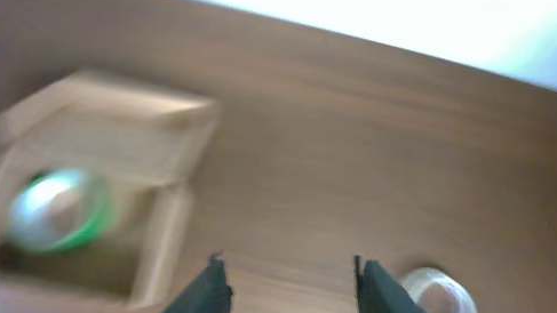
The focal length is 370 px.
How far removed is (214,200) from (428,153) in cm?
33.4

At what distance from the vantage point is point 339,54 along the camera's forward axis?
1.999ft

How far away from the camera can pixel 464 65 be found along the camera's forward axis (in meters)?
0.628

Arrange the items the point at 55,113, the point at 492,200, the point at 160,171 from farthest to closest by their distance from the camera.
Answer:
the point at 492,200 → the point at 55,113 → the point at 160,171

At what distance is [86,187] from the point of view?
46.7 centimetres

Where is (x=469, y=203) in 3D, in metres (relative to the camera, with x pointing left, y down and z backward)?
(-0.291, 0.072, -0.554)

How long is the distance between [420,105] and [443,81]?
0.067 metres

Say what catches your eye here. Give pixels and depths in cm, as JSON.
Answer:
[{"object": "container", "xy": [166, 229], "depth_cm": 42.9}]

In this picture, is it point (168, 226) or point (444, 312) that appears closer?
point (168, 226)

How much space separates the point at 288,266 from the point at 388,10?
0.407 meters

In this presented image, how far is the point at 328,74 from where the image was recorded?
1.957ft

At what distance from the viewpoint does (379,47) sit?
2.036ft

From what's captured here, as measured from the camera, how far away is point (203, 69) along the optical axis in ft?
1.898

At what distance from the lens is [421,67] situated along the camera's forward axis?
0.617 metres

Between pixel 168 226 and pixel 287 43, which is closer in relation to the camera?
pixel 168 226

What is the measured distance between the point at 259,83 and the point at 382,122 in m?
0.204

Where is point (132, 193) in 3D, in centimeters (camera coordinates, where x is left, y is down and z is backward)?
(19.7, 5.0, -51.2)

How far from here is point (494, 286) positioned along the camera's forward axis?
1.709ft
